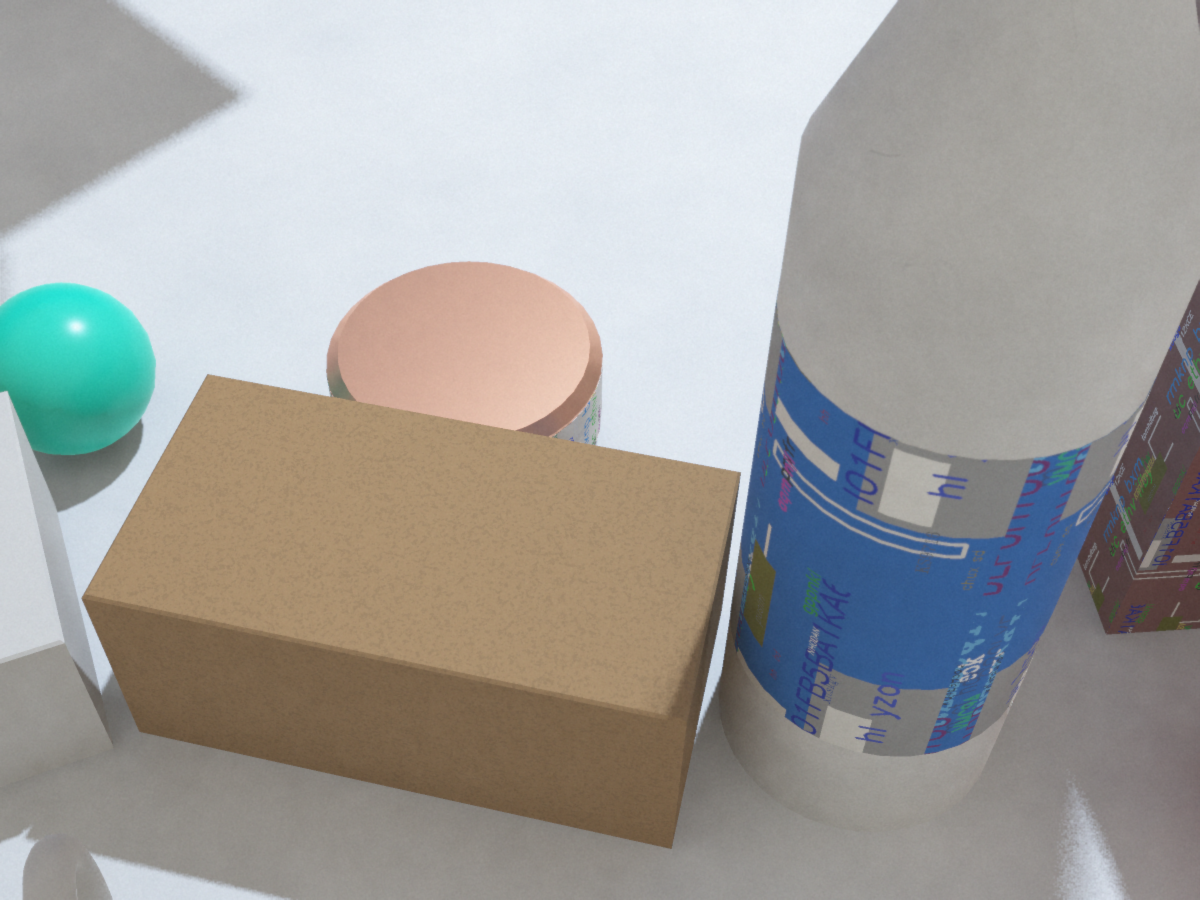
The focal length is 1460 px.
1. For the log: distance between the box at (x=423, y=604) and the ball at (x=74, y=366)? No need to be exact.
0.15 m
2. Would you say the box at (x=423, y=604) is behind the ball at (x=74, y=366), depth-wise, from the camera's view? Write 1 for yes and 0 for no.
0
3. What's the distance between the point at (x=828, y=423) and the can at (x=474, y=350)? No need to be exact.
0.19 m
